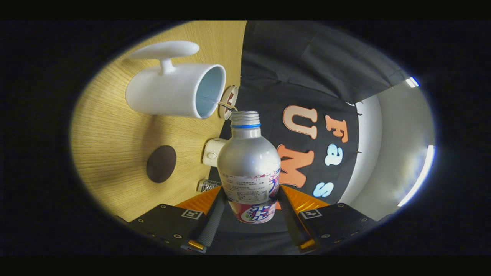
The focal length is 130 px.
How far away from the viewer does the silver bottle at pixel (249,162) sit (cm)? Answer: 9.9 centimeters
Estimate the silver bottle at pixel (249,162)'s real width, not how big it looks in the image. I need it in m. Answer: 0.056 meters
